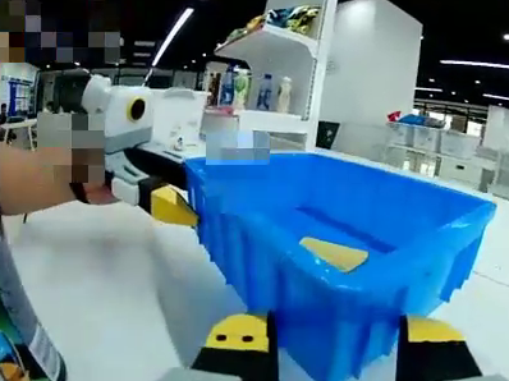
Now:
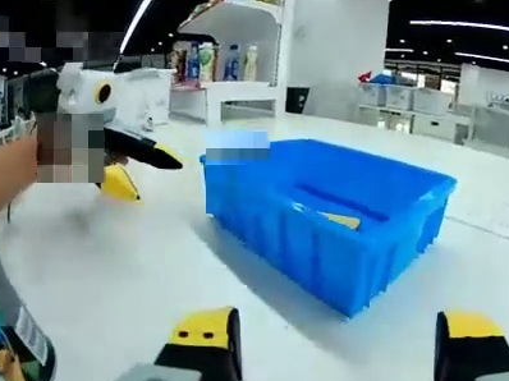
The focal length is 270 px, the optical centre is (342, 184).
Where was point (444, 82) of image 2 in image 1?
[471, 124]
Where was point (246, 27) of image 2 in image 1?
[281, 58]
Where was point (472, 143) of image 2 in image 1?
[497, 189]
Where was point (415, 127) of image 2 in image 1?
[440, 170]
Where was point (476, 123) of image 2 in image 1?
[501, 168]
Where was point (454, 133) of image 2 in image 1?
[479, 178]
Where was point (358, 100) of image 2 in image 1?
[387, 139]
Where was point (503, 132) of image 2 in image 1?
out of view
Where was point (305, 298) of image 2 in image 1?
hidden
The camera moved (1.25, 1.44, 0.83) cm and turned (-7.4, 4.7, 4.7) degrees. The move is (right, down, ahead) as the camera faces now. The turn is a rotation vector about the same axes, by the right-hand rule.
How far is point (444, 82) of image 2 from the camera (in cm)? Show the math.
In image 1: (471, 124)
Lens distortion: too large to triangulate
Estimated depth ≈ 512.7 cm
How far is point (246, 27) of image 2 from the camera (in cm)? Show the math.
In image 1: (281, 58)
Lens distortion: too large to triangulate
Estimated depth ≈ 113.4 cm
